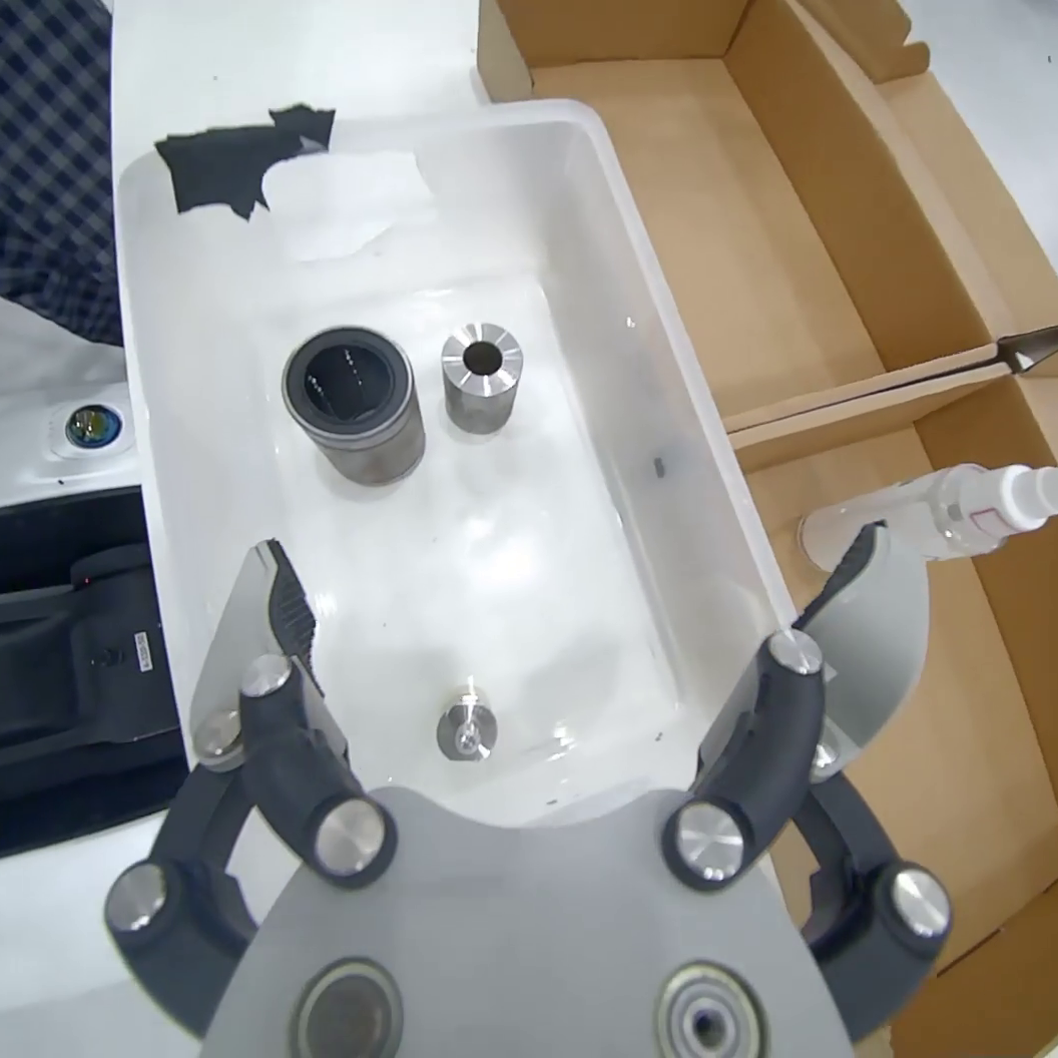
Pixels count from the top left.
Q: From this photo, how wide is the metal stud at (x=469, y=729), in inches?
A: 1.1 in
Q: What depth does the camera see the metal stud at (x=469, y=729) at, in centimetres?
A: 23.1 cm
